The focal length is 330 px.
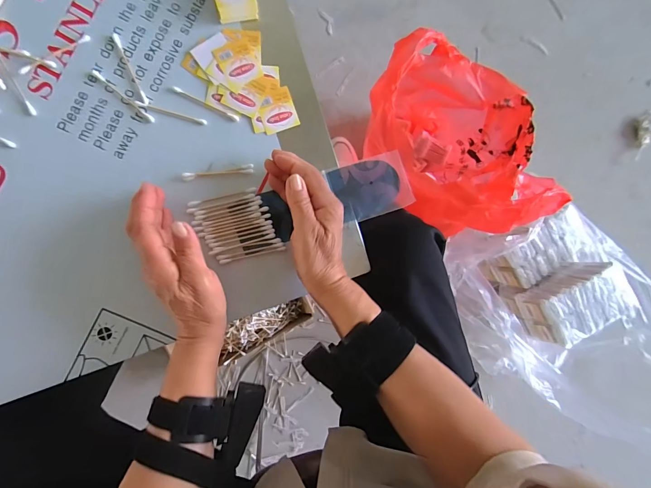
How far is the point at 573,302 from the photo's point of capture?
2.251 ft

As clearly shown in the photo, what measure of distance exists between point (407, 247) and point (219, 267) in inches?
8.36

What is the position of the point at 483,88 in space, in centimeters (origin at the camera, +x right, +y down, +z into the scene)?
(29.7, -29.4, 62.1)

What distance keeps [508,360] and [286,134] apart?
0.72 m

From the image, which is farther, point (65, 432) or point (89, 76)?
point (65, 432)

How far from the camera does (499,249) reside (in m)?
0.62

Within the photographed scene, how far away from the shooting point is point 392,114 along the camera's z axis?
1.875 ft

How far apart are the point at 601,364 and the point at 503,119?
67.6cm

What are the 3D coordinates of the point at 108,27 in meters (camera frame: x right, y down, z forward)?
(-0.221, -0.221, 0.336)

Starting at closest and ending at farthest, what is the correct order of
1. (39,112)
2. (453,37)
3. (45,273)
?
(39,112)
(45,273)
(453,37)

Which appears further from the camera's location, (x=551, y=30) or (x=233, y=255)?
(x=551, y=30)

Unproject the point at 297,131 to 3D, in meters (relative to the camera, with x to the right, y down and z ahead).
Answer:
(-0.031, -0.127, 0.372)

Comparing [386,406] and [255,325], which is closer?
[386,406]

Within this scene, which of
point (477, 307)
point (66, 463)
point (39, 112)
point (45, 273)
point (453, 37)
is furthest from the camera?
point (453, 37)

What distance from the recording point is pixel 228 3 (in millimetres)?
337

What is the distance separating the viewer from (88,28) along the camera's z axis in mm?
334

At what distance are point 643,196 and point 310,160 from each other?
1253 millimetres

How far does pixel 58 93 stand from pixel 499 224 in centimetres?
64.2

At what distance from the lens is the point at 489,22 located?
0.90 m

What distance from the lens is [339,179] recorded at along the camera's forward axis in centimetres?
37.6

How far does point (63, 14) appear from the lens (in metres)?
0.33

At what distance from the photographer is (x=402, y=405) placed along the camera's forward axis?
0.28 metres

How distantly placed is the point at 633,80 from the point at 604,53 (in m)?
0.13
